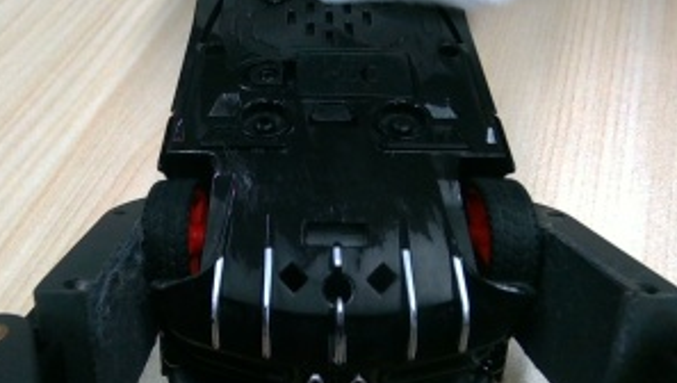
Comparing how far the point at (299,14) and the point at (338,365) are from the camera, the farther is the point at (299,14).
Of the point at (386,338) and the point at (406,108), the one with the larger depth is the point at (406,108).
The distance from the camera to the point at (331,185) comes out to 8 centimeters.
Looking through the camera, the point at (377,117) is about 9 centimeters away.
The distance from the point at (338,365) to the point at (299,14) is 7 centimeters.
